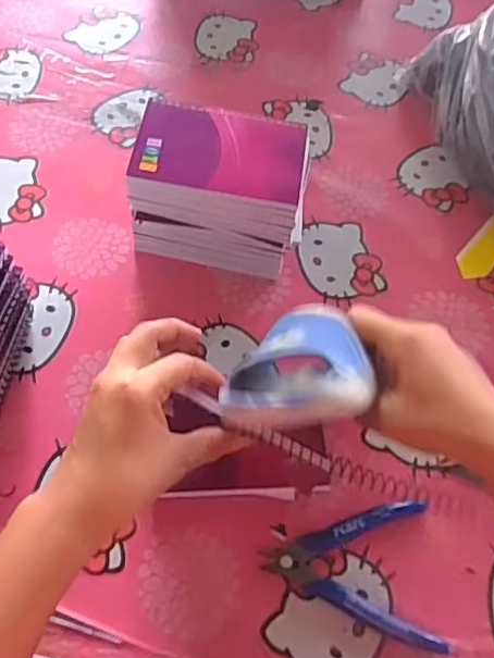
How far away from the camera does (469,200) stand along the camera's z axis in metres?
0.604

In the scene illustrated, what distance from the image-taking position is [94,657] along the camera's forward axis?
1.392 feet

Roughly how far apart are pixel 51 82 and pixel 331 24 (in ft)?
1.128

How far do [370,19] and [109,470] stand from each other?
0.630 meters

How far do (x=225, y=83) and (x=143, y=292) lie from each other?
27.2 cm

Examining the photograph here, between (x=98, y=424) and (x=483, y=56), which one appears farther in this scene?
(x=483, y=56)

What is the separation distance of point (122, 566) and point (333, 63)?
54.7 cm

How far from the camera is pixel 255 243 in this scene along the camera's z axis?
1.605 ft

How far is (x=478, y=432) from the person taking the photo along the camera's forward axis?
0.363m

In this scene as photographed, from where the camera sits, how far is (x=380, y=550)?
18.46 inches

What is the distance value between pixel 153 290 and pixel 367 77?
359mm

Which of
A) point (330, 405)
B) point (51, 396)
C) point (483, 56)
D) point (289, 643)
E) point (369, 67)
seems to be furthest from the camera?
point (369, 67)

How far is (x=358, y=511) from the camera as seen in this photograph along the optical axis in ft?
1.532

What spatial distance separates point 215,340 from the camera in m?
0.520

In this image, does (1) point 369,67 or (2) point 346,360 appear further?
(1) point 369,67

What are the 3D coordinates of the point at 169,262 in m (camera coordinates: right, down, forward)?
(-0.070, -0.061, 0.541)

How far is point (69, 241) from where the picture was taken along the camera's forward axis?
0.541m

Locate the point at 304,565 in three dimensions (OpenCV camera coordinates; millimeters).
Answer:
(37, 153, 454)

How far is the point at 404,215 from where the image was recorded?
1.935 feet

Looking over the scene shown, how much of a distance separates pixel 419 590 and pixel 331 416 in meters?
0.195

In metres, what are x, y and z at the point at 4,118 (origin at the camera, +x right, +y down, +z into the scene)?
(-0.251, -0.217, 0.590)

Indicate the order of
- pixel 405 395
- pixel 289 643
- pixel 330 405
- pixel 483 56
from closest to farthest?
pixel 330 405 < pixel 405 395 < pixel 289 643 < pixel 483 56
